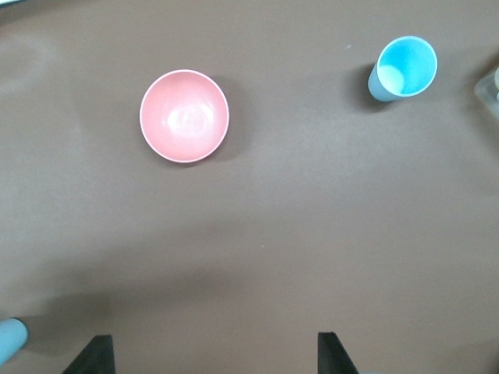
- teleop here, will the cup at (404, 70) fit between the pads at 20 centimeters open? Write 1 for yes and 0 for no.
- 1
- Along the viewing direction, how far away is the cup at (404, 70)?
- 0.510 meters
